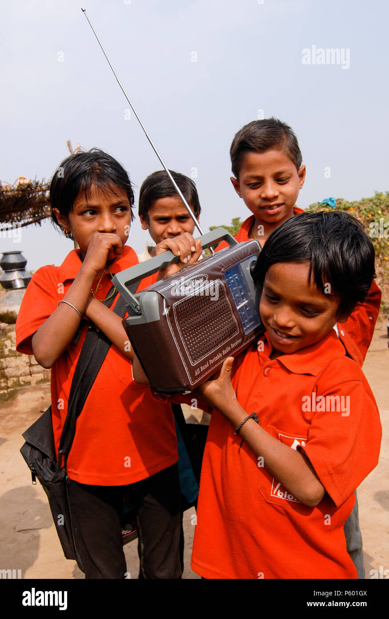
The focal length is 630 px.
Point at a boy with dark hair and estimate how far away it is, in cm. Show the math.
Pixel: (273, 207)
Edges: (254, 120), (363, 576)
Size in the image = sqrt((363 - 254)^2 + (576 - 120)^2) = 469 px
Real size: about 103.9 cm
Distance = focal length * real size / size in the image = 630 * 103.9 / 469 = 139.6 cm
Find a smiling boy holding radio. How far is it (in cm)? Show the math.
Pixel: (275, 423)
Edges: (260, 576), (325, 215)
Size in the image = sqrt((325 - 260)^2 + (576 - 215)^2) = 367 px
Real size: about 62.8 cm
Distance = focal length * real size / size in the image = 630 * 62.8 / 367 = 107.8 cm
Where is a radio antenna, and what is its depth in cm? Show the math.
Pixel: (148, 136)
Edges: (81, 9), (213, 252)
Size in the image = sqrt((213 - 81)^2 + (252 - 9)^2) = 277 px
Real size: about 55.0 cm
Distance = focal length * real size / size in the image = 630 * 55.0 / 277 = 125.1 cm
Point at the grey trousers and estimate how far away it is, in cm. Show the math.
Pixel: (354, 539)
Edges: (355, 490), (358, 579)
Size in the image = sqrt((358 - 355)^2 + (579 - 490)^2) = 89 px
Real size: about 19.2 cm
Distance = focal length * real size / size in the image = 630 * 19.2 / 89 = 135.9 cm
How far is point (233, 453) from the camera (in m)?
1.125
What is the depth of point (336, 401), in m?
1.038
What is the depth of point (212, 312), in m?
1.028
